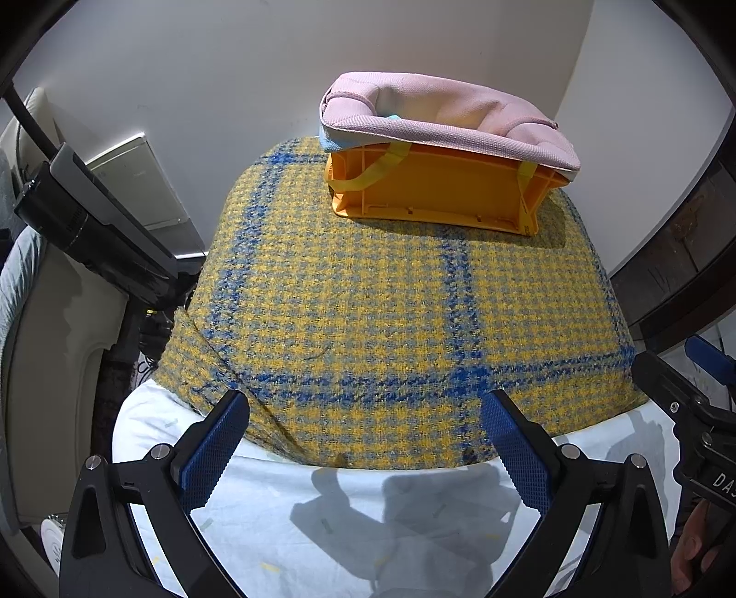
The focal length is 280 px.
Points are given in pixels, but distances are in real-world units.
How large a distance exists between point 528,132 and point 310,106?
0.40m

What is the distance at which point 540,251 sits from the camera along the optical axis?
0.35m

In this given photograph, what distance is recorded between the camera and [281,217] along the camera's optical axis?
0.35 metres

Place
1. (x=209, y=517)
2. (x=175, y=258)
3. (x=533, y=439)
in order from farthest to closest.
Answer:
(x=175, y=258) > (x=209, y=517) > (x=533, y=439)

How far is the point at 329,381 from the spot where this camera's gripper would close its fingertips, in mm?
146

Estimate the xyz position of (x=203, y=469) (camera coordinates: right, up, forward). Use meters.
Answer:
(-0.051, -0.050, 0.068)

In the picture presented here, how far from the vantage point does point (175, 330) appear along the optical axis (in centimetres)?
28.5

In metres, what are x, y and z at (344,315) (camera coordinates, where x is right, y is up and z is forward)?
(-0.022, -0.006, 0.299)

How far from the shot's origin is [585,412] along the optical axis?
24.9cm

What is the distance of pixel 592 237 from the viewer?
378 mm

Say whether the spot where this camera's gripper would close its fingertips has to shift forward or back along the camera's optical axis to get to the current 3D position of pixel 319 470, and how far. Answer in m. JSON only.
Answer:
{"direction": "forward", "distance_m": 0.077}

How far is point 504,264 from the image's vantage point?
339 millimetres

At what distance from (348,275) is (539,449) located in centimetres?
27.6

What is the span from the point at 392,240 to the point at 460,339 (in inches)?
5.76

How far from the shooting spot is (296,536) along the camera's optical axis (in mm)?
175

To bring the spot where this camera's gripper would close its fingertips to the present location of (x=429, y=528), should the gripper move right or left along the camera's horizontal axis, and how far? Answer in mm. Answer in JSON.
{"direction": "right", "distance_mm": 54}

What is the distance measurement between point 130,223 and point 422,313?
0.60m

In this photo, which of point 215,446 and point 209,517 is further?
point 209,517

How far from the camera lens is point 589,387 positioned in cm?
26.1

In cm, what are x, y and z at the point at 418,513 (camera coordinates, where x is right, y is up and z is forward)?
(4.4, -17.0, 18.9)

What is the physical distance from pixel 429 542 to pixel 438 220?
37.0 centimetres

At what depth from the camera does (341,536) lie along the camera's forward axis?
17.7 cm

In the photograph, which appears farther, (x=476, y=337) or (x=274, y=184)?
(x=274, y=184)

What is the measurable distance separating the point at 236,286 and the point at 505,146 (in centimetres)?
34.3

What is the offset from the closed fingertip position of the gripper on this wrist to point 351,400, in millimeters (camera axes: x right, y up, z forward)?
(-13, -51, 131)

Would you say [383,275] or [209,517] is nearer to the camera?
[209,517]

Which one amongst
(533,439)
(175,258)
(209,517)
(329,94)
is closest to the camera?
(533,439)
